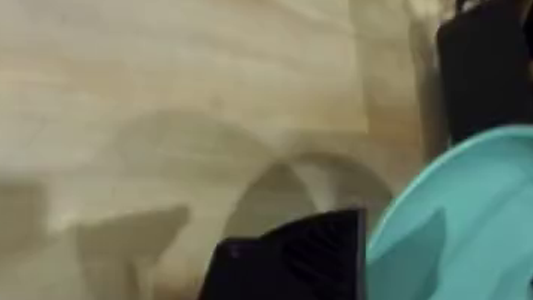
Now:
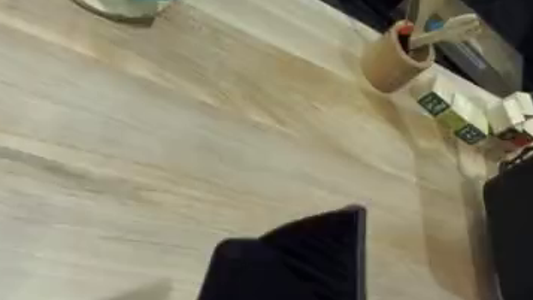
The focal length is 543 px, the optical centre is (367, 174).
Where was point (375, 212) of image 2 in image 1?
[301, 76]
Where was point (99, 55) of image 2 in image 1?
out of view
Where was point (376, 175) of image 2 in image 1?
[301, 25]
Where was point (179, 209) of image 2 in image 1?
[10, 102]
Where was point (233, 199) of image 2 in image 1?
[95, 78]
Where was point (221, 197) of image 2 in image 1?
[76, 77]
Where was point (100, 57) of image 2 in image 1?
out of view
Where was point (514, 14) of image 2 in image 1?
out of view
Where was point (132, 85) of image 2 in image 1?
out of view
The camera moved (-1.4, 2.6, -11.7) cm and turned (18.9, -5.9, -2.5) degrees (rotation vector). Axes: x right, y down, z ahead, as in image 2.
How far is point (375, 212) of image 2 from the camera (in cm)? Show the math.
Same point in image 1: (301, 76)
Lens distortion: small
With the camera's turn undone = (301, 76) rotated by (-18.9, 5.9, 2.5) degrees = (358, 255)
Disparity in y = 255 - 212 = 43 px
Pixels from centre = 255 - 174 = 81 px
Depth = (focal length × move down - pixels from centre × move ahead) / disparity = (543 × 2.6 - 81 × (-11.7)) / 43 = (1411.8 - (-947.7)) / 43 = 2359.5 / 43 = 54.9 cm
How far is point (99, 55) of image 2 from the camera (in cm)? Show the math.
Same point in image 1: out of view, so can't triangulate
Depth ≈ 43.1 cm
